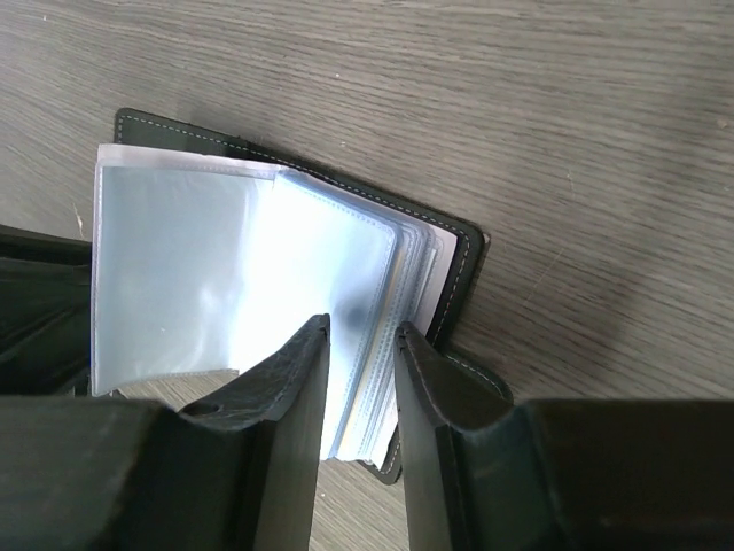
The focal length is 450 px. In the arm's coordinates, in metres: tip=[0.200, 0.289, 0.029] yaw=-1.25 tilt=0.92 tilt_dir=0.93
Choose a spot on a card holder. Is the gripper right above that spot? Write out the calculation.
Card holder: pixel (141, 129)
Going straight down, the gripper lands at: (360, 329)
Offset right in the picture ≈ -0.127 m
Offset up in the picture ≈ 0.075 m
Picture right, in the arm's axes = (cos(yaw), sin(yaw)) = (cos(-1.25), sin(-1.25)) = (0.315, -0.949)
Picture up, in the arm's axes = (-sin(yaw), cos(yaw)) = (0.949, 0.315)
Move = offset right * picture right + offset up * picture up = -0.127 * (0.315, -0.949) + 0.075 * (0.949, 0.315) = (0.031, 0.144) m
New position = tip + move = (0.200, 0.289) + (0.031, 0.144) = (0.231, 0.433) m
Length of the move = sqrt(0.031^2 + 0.144^2) = 0.147 m
Lined up (within 0.02 m)? 0.147 >= 0.02, so no
